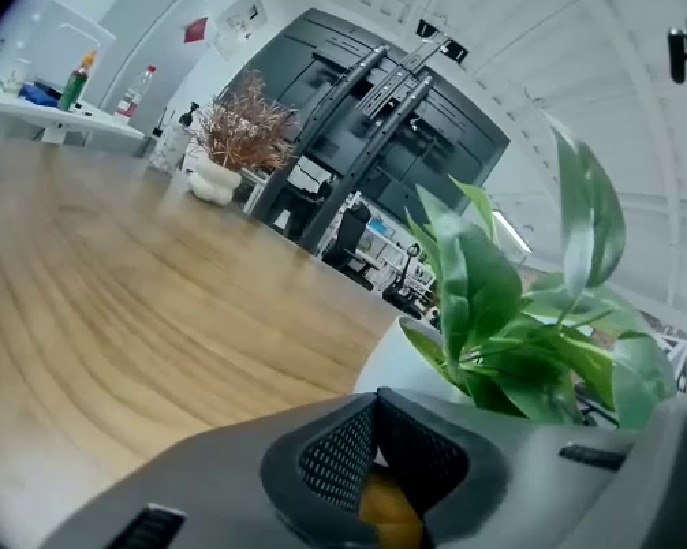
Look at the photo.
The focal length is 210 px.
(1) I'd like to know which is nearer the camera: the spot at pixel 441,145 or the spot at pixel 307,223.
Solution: spot at pixel 441,145
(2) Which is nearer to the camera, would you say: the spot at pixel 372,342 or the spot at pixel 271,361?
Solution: spot at pixel 271,361
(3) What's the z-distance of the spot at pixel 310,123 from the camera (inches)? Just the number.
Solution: 24.1
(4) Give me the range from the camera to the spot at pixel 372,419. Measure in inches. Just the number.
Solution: 3.5
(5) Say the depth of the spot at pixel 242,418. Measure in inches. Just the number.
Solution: 3.8
